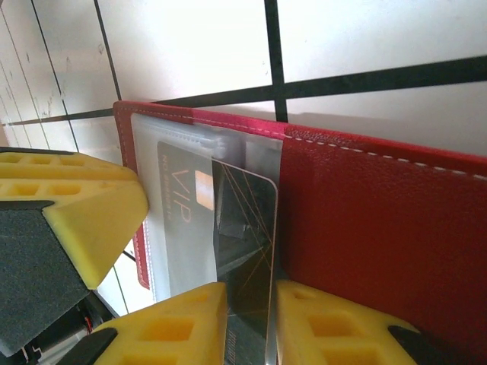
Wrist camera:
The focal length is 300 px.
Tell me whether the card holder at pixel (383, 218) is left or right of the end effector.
Right
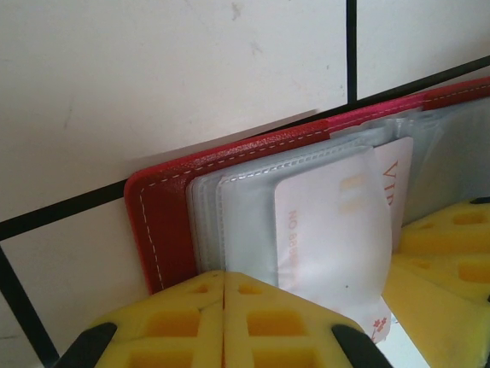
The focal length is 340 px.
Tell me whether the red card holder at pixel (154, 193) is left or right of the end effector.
Left
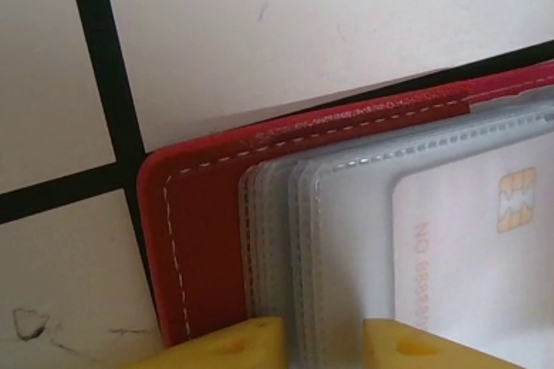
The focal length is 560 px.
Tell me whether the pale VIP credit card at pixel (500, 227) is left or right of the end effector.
Right
